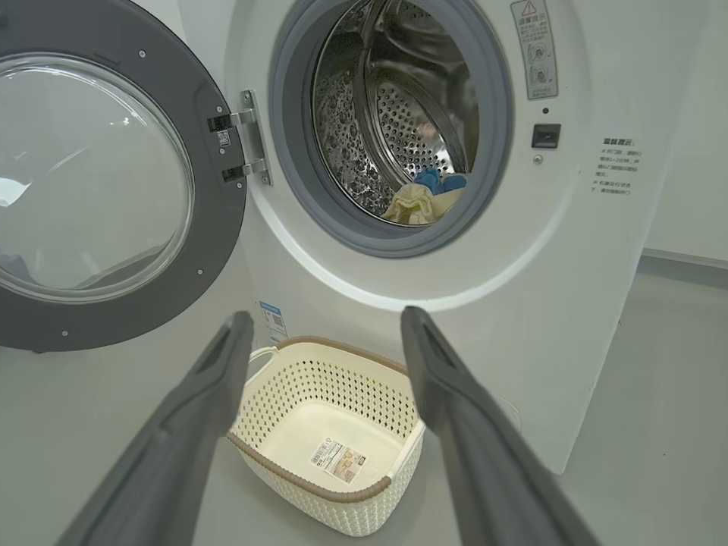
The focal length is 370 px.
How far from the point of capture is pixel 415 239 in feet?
1.574

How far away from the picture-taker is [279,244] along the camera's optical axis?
2.007 feet

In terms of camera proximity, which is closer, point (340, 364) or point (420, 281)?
point (420, 281)

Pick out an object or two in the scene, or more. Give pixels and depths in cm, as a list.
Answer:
- steel drum [405,114]: 69.6 cm
- basket [299,394]: 66.0 cm

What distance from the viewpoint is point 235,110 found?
0.518 meters

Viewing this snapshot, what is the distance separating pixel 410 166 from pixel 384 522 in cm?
56.1

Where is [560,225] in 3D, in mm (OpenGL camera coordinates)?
(178, 43, -358)

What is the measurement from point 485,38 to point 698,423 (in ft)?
2.139

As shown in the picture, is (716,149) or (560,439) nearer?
(560,439)

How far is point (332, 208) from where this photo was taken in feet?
1.818

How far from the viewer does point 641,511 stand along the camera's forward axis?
49.8 centimetres

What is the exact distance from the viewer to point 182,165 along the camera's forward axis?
1.524 ft

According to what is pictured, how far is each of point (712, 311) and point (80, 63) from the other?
1.160m

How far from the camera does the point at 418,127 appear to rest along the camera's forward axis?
0.706m

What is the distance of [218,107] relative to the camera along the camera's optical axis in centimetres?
48.3

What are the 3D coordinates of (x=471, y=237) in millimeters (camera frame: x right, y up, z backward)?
(119, 40, -437)

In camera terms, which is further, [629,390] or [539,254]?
[629,390]

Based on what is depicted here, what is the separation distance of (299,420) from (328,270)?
0.899 feet
